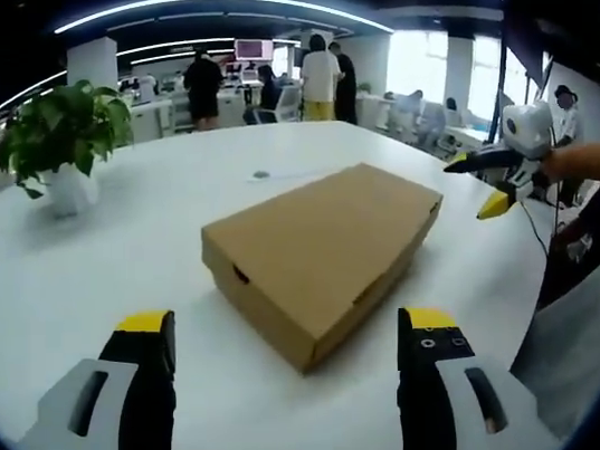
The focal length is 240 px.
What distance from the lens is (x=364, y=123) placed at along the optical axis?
4106 millimetres

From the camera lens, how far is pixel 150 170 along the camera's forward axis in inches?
22.25

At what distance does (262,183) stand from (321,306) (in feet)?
1.303

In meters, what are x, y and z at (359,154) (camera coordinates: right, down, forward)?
(0.196, -0.228, 0.733)

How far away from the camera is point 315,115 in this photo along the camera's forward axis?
9.489 ft

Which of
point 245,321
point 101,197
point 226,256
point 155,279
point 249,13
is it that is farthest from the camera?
point 249,13

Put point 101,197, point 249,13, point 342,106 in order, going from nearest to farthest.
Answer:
1. point 101,197
2. point 342,106
3. point 249,13

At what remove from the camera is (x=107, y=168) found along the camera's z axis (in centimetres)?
58.7

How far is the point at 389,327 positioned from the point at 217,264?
19.8cm

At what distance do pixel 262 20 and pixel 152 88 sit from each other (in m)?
3.016

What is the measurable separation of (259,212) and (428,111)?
426.2 cm

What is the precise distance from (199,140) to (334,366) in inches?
35.02

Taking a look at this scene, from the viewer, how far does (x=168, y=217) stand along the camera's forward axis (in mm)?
385

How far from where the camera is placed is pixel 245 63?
2783mm

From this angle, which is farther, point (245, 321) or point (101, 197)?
point (101, 197)

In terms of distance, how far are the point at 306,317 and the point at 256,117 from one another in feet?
9.758

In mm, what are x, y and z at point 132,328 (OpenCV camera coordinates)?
(-71, 47, 76)

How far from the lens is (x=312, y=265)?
19.0 cm

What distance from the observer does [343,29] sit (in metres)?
4.469

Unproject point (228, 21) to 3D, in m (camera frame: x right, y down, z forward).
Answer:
(-1.585, -4.655, 3.730)

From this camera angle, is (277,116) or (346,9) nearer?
(277,116)

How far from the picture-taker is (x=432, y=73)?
3.590 metres

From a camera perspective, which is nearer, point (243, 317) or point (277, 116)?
point (243, 317)
